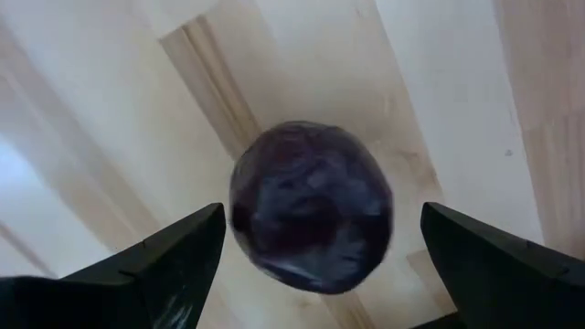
**Question:** Could you estimate how far the purple ball located at [312, 193] is from the camera?
**Answer:** around 9.5 cm

**Question:** how far left-right is the purple ball located at [312, 193] relative to the hand
**Answer:** left by 0.6 cm

**Question:** In this wrist-cam shot, should you move up or down to point straight at the purple ball located at [312, 193]?
**Answer:** up

